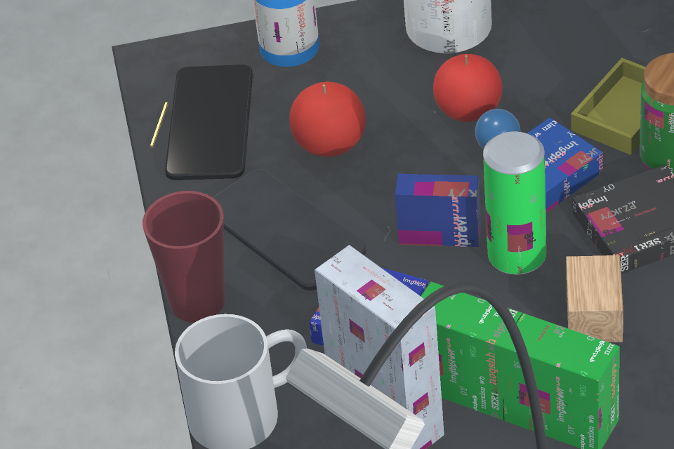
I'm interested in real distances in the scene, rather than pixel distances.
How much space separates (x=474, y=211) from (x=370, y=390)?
65.6 cm

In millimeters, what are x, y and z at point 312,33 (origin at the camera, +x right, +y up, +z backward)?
(-25, 189, -2306)

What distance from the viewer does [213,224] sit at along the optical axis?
6.749 feet

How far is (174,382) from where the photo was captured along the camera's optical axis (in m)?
3.25

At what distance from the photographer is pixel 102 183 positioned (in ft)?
11.63

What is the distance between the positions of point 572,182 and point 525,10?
269mm

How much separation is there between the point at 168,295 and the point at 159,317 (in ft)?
4.18

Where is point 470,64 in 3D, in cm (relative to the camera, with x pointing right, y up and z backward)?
(12.7, 15.1, -220.7)

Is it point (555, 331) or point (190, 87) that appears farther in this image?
point (190, 87)

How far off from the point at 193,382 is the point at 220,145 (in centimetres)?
37.3

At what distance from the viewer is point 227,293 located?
2106 mm

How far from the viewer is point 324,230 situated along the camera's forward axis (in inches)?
84.31

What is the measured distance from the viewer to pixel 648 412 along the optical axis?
6.466 ft

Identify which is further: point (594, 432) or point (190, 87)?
point (190, 87)

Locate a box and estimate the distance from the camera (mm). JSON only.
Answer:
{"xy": [438, 210], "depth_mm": 2094}

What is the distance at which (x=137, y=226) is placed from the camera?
3.47 m

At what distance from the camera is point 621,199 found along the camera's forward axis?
2120 mm

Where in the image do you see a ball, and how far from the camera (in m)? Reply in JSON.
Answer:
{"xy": [495, 125], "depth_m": 2.177}

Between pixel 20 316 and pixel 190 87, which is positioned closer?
pixel 190 87
